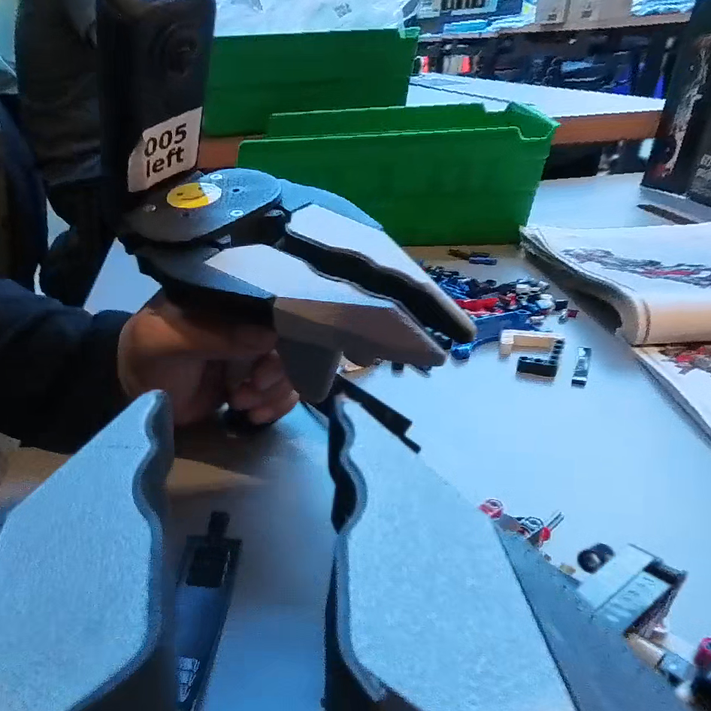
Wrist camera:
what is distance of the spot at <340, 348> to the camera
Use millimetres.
It's 230 mm away.
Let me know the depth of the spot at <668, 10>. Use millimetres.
3143 mm or so.
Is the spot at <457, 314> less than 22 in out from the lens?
yes
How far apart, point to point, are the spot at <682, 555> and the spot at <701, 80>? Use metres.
That's roughly 0.661 m.
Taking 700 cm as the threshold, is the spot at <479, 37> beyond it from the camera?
no
